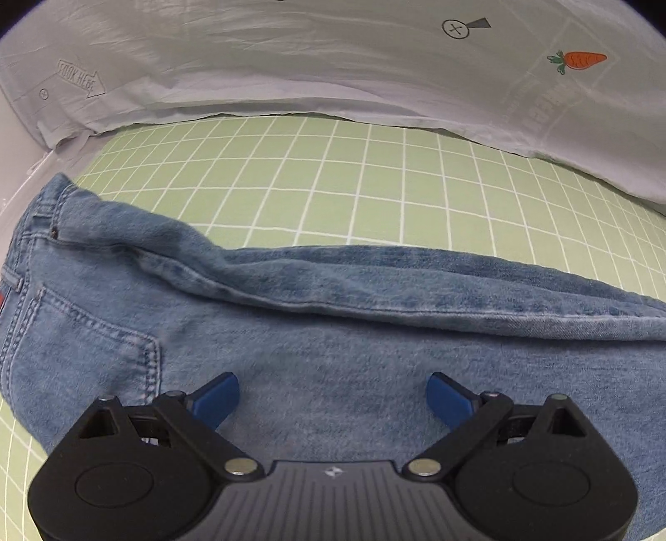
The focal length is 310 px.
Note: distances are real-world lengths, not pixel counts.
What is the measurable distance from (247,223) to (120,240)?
10.3 centimetres

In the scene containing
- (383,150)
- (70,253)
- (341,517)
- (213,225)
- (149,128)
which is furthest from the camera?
(149,128)

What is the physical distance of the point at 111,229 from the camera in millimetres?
157

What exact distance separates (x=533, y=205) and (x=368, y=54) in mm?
232

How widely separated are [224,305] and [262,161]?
0.172 meters

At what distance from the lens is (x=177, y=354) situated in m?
0.156

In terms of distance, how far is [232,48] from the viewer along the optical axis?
0.906 ft

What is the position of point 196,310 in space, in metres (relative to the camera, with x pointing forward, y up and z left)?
(0.169, -0.007, 0.076)

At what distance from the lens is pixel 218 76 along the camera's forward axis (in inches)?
12.30

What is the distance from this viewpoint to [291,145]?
0.289m

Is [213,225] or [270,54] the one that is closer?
[213,225]

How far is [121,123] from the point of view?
372 millimetres

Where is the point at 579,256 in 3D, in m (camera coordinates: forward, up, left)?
(0.217, 0.038, -0.229)

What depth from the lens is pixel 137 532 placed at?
1.37 inches

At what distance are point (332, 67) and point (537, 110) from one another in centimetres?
23.7

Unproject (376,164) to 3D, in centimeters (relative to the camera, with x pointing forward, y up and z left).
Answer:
(26.7, 12.3, -4.4)

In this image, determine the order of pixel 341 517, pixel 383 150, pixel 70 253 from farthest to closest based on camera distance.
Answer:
1. pixel 383 150
2. pixel 70 253
3. pixel 341 517

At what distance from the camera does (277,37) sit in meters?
0.258

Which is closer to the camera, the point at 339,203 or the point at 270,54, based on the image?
the point at 339,203

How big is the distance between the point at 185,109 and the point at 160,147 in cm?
7.8

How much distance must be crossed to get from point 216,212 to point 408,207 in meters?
0.158

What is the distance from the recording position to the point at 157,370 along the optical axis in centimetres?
14.9
